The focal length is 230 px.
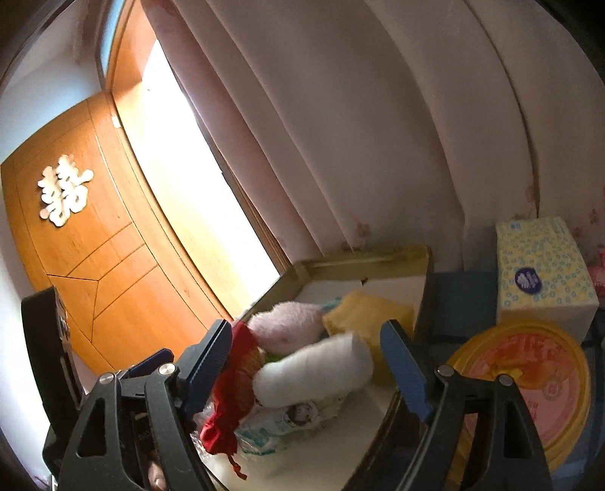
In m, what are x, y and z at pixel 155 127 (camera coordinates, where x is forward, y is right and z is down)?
(0.880, -0.791, -0.696)

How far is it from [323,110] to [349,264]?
182mm

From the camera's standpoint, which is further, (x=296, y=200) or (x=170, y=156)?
(x=170, y=156)

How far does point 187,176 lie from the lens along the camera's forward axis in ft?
3.389

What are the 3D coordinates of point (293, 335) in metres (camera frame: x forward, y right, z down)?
(0.194, -0.011, 0.065)

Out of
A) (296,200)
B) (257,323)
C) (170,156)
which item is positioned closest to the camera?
(257,323)

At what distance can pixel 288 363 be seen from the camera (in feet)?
0.447

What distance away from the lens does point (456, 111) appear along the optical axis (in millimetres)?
135

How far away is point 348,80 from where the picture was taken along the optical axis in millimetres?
161

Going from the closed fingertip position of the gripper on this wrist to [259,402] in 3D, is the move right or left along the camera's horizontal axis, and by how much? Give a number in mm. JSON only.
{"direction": "left", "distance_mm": 35}

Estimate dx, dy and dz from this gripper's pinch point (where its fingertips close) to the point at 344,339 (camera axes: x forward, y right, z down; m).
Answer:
(0.001, 0.021, 0.011)

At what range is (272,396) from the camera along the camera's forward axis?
5.17 inches

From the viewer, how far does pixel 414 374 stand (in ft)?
0.231

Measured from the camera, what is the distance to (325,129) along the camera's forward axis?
0.645 ft

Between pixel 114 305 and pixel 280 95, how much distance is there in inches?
42.61

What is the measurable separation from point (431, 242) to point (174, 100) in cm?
132.0

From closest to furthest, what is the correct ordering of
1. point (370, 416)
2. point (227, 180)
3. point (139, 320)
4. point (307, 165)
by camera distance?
point (370, 416) → point (307, 165) → point (227, 180) → point (139, 320)

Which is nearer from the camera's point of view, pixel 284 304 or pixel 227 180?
pixel 284 304

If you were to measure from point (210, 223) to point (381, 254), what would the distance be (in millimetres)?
1075

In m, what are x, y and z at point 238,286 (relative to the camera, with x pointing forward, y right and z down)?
(1.255, -0.380, 0.146)

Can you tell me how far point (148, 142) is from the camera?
87.2 cm

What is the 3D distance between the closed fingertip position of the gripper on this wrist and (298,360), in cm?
2.7

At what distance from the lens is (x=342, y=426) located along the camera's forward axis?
0.462 ft

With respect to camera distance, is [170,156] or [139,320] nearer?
[139,320]

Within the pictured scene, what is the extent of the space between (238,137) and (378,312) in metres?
0.257

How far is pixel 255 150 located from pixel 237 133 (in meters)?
0.033

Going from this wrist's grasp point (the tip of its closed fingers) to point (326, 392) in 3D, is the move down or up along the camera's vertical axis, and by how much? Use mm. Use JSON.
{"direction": "down", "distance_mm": 44}
